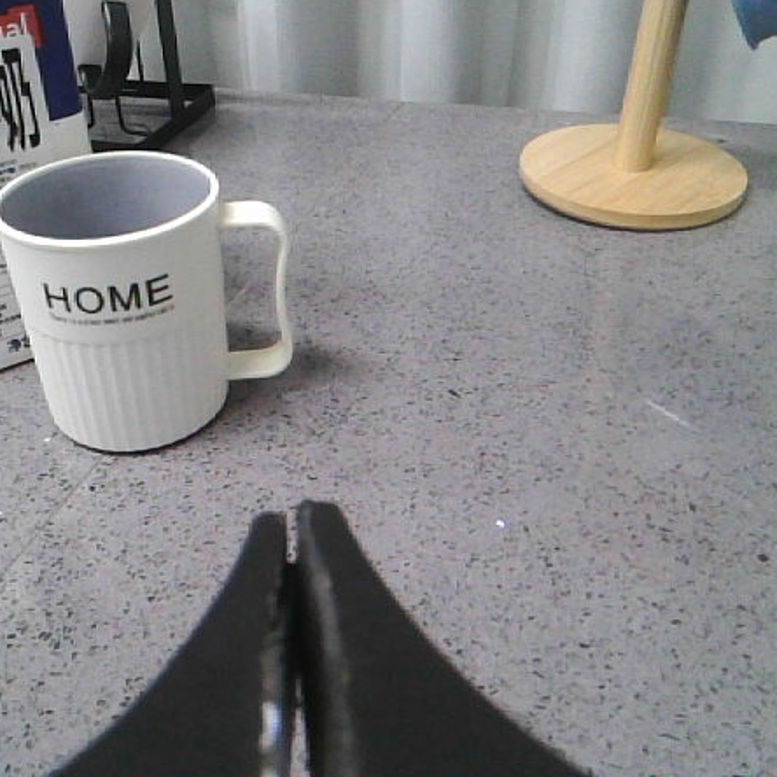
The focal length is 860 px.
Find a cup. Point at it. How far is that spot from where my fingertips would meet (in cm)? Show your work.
Where the fingertips would meet: pixel (303, 573), depth ≈ 11.7 cm
Cup: pixel (95, 321), depth ≈ 30.3 cm
Forward = object depth - fingertip depth = 30.3 - 11.7 = 18.6 cm
Right of the fingertips ≈ -6.9 cm
Down from the fingertips ≈ -3.7 cm
Straight-line distance = sqrt(forward^2 + right^2 + down^2) = sqrt(18.6^2 + (-6.9)^2 + (-3.7)^2) = 20.2 cm
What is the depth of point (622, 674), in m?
0.251
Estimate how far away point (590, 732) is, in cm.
23.7
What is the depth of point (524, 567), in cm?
28.5
